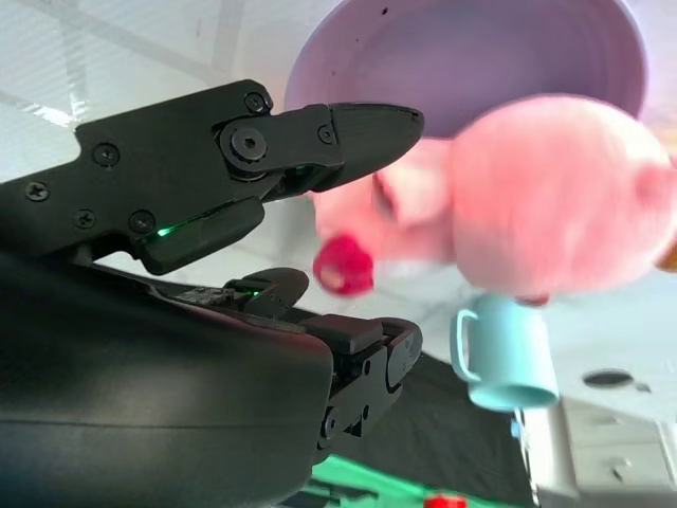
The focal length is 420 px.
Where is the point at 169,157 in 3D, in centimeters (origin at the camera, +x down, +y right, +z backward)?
(-1.8, -3.1, -7.5)

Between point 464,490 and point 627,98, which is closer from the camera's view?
point 627,98

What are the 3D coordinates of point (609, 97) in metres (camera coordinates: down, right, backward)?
(-0.084, 0.141, -0.217)

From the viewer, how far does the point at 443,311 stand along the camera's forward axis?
462 millimetres

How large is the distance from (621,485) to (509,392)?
5.291ft

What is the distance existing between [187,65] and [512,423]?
1024mm

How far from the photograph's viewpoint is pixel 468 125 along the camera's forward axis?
0.875ft

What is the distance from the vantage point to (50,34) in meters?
0.25

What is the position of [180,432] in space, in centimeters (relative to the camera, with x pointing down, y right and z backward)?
(2.6, -2.4, -6.1)

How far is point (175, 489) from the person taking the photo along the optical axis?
0.06m

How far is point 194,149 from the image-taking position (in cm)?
7.7

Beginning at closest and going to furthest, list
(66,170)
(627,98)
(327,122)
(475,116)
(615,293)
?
(66,170) → (327,122) → (627,98) → (475,116) → (615,293)

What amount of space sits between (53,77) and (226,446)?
0.31 m

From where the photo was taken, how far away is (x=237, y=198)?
8.2cm

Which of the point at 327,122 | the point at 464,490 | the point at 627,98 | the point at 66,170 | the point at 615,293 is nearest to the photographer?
the point at 66,170

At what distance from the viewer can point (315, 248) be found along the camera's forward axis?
39.5 cm

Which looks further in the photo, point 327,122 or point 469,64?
point 469,64

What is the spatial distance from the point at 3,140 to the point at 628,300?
1.864ft

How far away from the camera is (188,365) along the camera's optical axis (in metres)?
0.06

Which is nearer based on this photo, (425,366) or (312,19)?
(312,19)

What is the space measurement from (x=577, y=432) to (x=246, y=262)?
1826 millimetres

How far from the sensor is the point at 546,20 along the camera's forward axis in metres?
0.20
